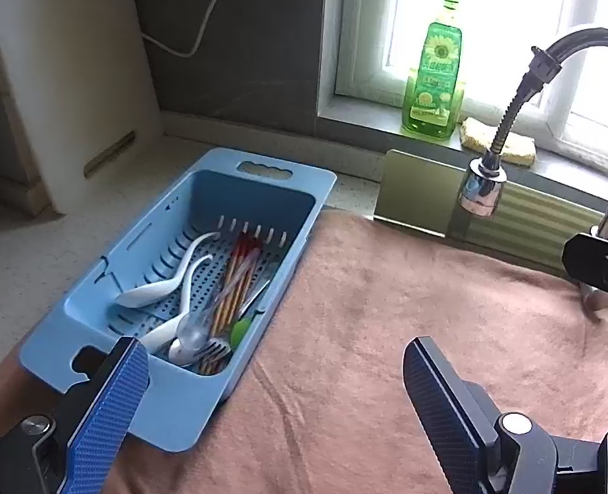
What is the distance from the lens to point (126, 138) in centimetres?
62.2

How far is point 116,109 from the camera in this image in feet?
1.917

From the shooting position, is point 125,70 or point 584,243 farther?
point 125,70

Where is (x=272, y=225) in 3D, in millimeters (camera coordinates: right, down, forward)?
(-40, -27, 514)

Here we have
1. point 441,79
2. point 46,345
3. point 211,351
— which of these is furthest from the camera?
point 441,79

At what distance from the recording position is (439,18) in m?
0.478

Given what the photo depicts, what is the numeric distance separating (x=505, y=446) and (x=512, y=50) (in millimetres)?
702

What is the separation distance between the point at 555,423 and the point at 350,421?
8.13 inches

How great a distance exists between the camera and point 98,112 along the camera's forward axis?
0.548 metres

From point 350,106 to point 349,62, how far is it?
8.4 cm

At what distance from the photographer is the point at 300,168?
51.5 centimetres

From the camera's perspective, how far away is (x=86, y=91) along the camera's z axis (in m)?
0.513

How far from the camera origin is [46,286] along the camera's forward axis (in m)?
0.429

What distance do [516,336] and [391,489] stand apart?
218 mm

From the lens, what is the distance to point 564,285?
0.452 metres

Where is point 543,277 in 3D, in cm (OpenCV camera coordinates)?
(30.9, 4.1, 45.4)

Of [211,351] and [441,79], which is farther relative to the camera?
[441,79]
